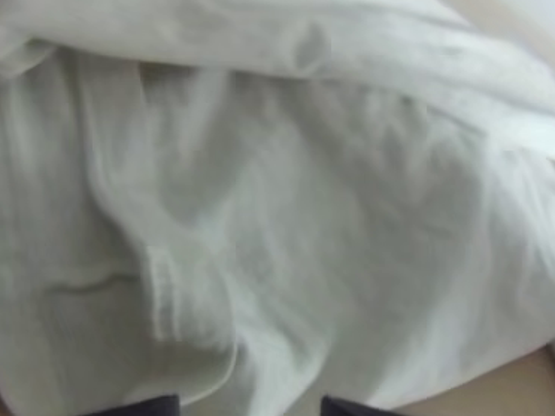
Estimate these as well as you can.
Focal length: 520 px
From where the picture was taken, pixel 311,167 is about 0.202 m away.
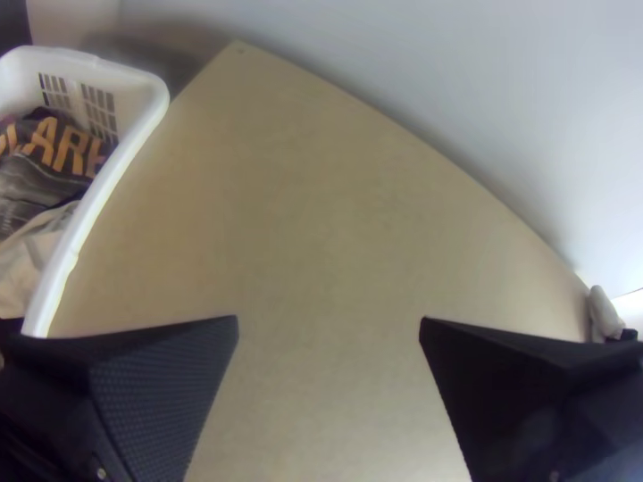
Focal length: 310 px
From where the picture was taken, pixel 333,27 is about 0.431 m away.
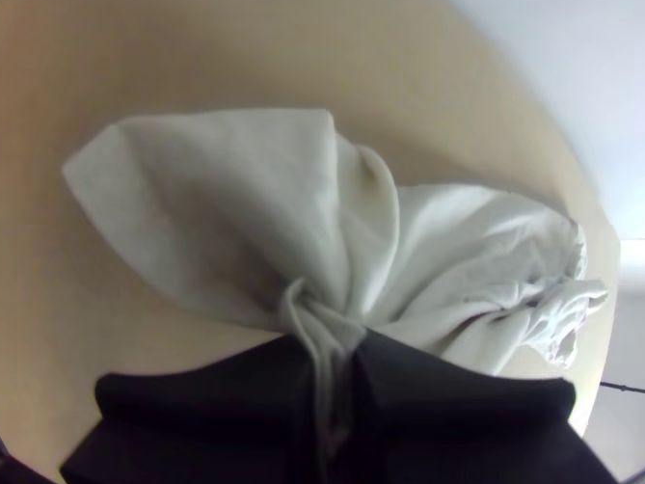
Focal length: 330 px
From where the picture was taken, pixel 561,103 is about 0.462 m away.
